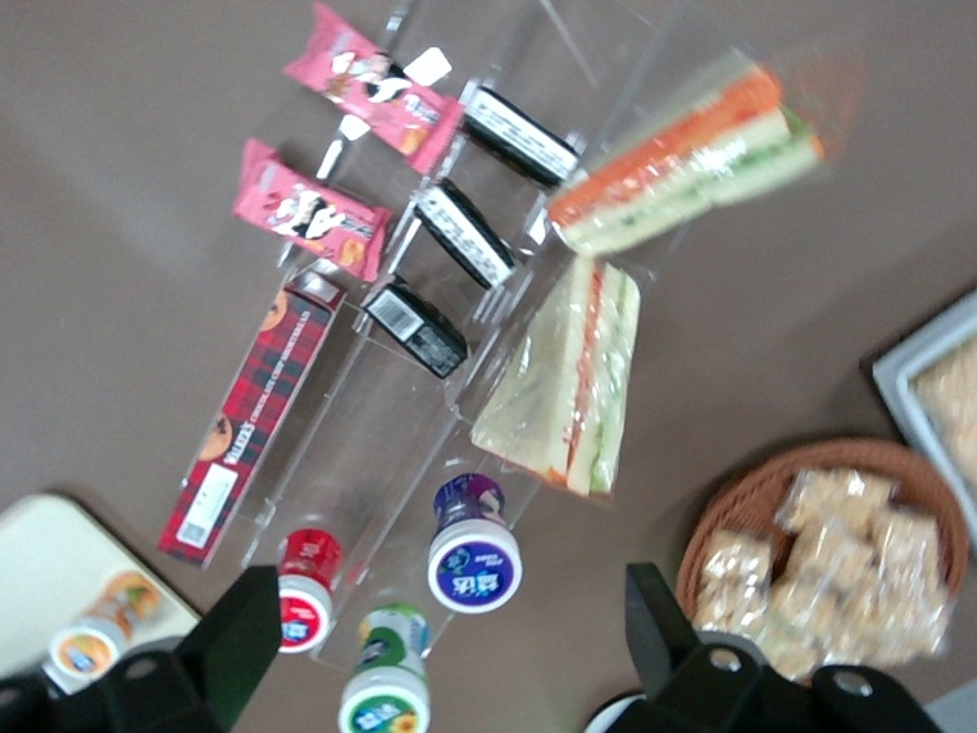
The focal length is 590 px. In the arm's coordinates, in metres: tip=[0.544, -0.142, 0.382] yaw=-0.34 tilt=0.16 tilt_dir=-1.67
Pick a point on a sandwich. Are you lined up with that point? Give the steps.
Sandwich: pixel (551, 419)
Going straight down, the gripper lands at: (466, 339)
Error right in the picture ≈ 0.044 m
Error up in the picture ≈ -0.017 m
Picture right, in the arm's axes = (cos(yaw), sin(yaw)) = (cos(-0.34), sin(-0.34)) = (0.943, -0.333)
Picture up, in the arm's axes = (-sin(yaw), cos(yaw)) = (0.333, 0.943)
Move = error right * picture right + error up * picture up = 0.044 * (0.943, -0.333) + (-0.017) * (0.333, 0.943) = (0.036, -0.031) m
Goal = tip + move = (0.544, -0.142) + (0.036, -0.031) = (0.580, -0.173) m
Length of the move = sqrt(0.036^2 + (-0.031)^2) = 0.048 m
Lined up (within 0.02 m)? 0.048 >= 0.02, so no
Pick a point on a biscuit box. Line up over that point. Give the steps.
Biscuit box: pixel (293, 332)
Going straight down, the gripper lands at: (466, 339)
Error right in the picture ≈ -0.120 m
Error up in the picture ≈ 0.007 m
Picture right, in the arm's axes = (cos(yaw), sin(yaw)) = (cos(-0.34), sin(-0.34)) = (0.943, -0.333)
Picture up, in the arm's axes = (-sin(yaw), cos(yaw)) = (0.333, 0.943)
Move = error right * picture right + error up * picture up = -0.120 * (0.943, -0.333) + 0.007 * (0.333, 0.943) = (-0.111, 0.047) m
Goal = tip + move = (0.544, -0.142) + (-0.111, 0.047) = (0.433, -0.095) m
Length of the move = sqrt((-0.111)^2 + 0.047^2) = 0.121 m
Already lined up (within 0.02 m)? 0.121 >= 0.02, so no
